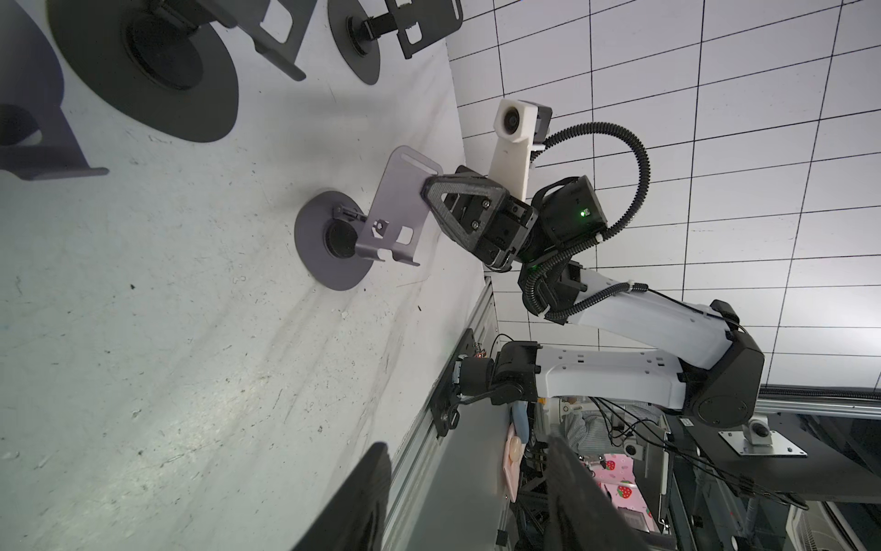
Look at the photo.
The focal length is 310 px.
Along the tool axis, the edge-on phone stand at (341, 238) sits beyond the tool tip by 221 mm.
Seen from the wrist camera, the edge-on phone stand at (341, 238) is offset from the fingertips by 111 mm to the left.
In gripper coordinates, the vertical delta from the gripper's pointing axis to the dark disc at (93, 29) is 120 mm up.
Along the tool axis, the dark disc at (93, 29) sits beyond the tool tip by 124 mm.
